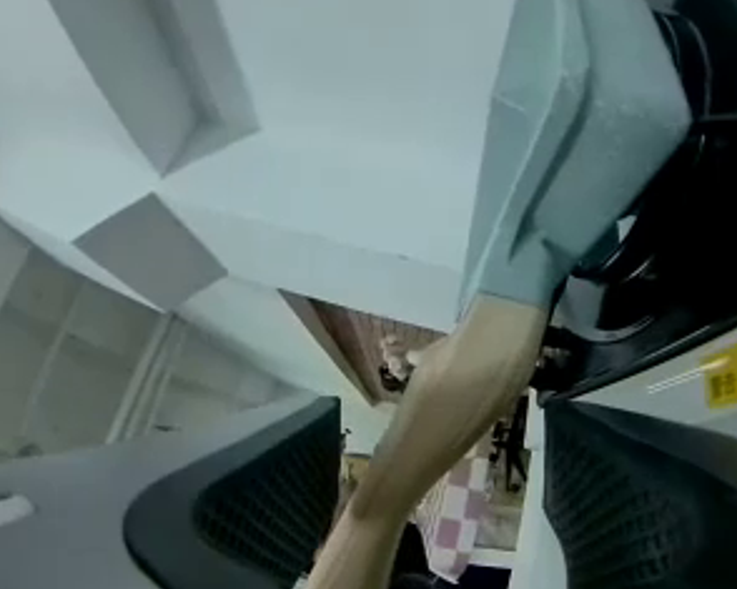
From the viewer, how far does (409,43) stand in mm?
420

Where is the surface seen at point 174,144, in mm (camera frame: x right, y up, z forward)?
(-389, 277, 676)

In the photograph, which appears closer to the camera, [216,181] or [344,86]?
[344,86]

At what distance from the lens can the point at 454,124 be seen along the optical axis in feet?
1.738

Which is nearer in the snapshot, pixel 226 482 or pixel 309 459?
pixel 226 482

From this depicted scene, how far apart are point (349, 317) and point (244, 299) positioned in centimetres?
50.5

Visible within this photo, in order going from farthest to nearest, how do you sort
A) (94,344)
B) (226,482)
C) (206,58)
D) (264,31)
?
1. (94,344)
2. (206,58)
3. (264,31)
4. (226,482)

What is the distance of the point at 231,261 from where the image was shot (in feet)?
3.041

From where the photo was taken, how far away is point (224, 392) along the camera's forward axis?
4.390 m

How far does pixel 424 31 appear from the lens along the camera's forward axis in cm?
39.5

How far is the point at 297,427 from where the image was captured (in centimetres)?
8.6

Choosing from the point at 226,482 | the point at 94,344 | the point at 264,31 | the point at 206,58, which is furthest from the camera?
the point at 94,344

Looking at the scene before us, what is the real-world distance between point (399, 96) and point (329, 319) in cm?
150.5

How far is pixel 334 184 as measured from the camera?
64.4 cm

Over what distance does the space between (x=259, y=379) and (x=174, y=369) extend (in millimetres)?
1848

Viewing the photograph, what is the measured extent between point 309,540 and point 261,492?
34mm

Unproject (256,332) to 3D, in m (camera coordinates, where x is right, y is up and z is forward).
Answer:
(-0.627, -0.219, 2.163)

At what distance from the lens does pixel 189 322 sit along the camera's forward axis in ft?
9.955

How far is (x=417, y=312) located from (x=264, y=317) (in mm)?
1024

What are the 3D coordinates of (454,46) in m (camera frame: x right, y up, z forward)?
(0.103, 0.312, 0.401)

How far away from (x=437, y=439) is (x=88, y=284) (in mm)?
2898

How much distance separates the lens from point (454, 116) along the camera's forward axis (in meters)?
0.515

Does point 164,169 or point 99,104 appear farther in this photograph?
point 164,169
